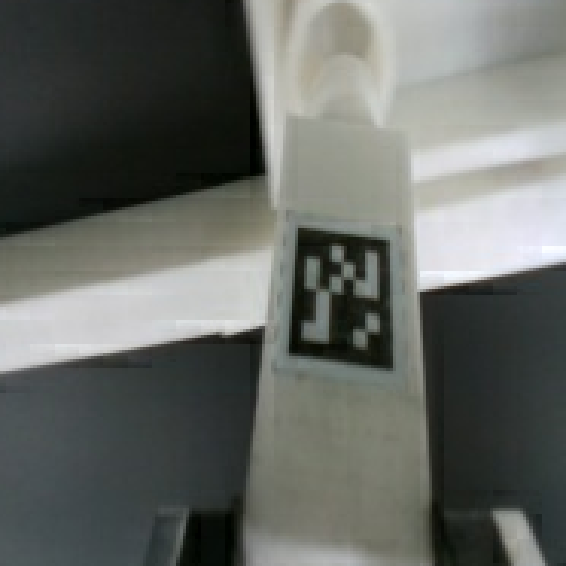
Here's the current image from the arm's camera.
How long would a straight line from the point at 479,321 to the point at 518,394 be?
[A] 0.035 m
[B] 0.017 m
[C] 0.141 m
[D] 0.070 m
A
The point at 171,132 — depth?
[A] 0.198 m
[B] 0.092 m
A
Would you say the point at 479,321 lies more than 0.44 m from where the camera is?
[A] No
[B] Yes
A
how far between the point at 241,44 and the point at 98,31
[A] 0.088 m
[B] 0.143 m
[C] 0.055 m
C
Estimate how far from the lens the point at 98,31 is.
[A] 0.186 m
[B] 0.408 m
A
